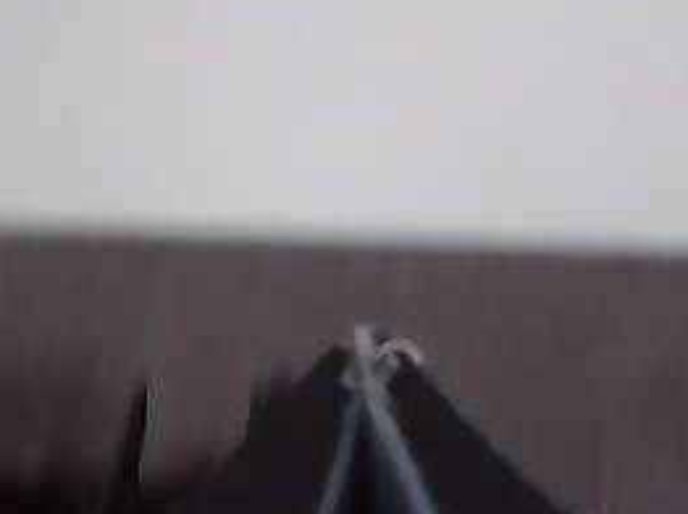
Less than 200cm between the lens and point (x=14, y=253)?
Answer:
yep
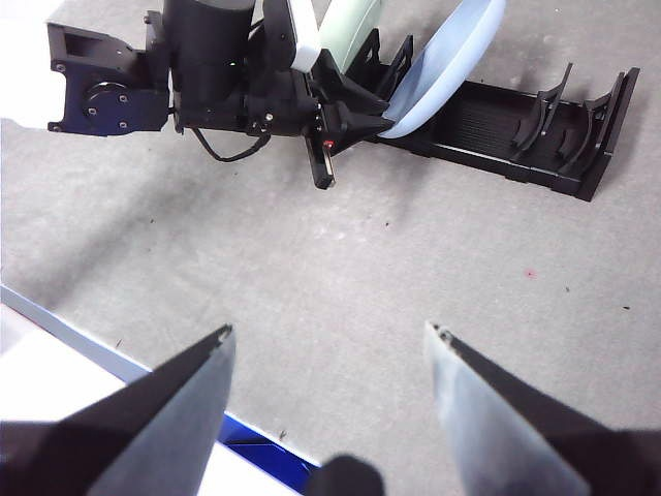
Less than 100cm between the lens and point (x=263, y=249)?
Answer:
yep
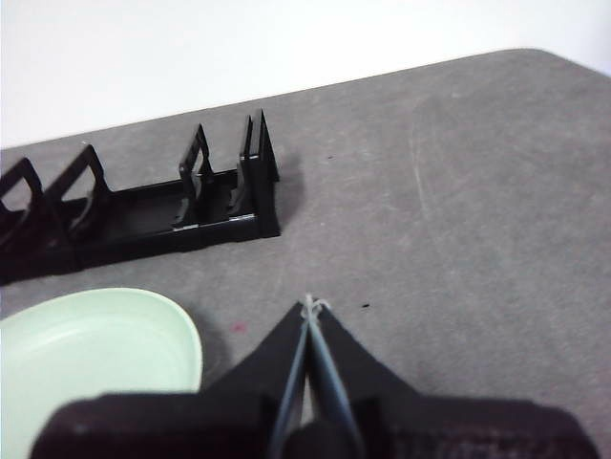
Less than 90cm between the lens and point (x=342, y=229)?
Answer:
yep
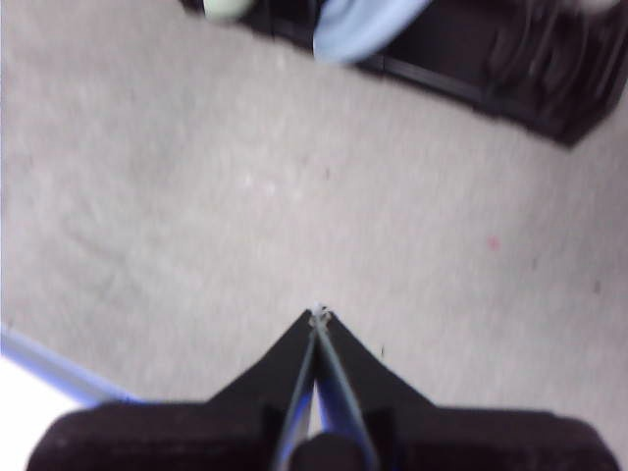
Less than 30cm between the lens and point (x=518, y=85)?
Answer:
nope
